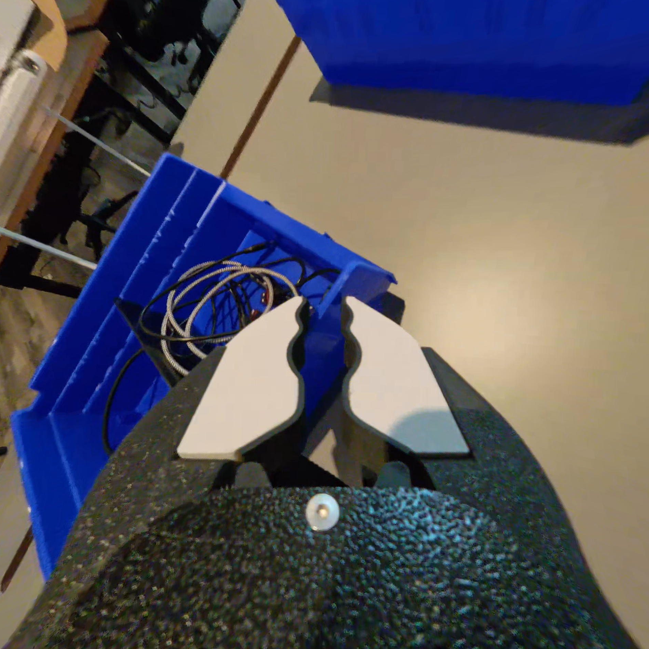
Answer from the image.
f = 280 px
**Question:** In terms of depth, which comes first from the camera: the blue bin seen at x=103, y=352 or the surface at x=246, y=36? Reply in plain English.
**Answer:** Looks like the blue bin seen at x=103, y=352.

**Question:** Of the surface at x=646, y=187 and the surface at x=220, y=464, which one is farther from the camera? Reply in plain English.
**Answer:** My answer is the surface at x=646, y=187.

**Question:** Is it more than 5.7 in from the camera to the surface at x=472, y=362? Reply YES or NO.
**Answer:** YES

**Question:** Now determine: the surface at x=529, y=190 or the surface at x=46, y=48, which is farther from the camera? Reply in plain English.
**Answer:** It would be the surface at x=46, y=48.

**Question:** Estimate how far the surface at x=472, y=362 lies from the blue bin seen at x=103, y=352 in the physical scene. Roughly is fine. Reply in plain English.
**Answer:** Best guess: 13 in.

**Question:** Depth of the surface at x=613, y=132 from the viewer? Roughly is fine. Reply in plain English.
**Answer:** I'd estimate 7 in.

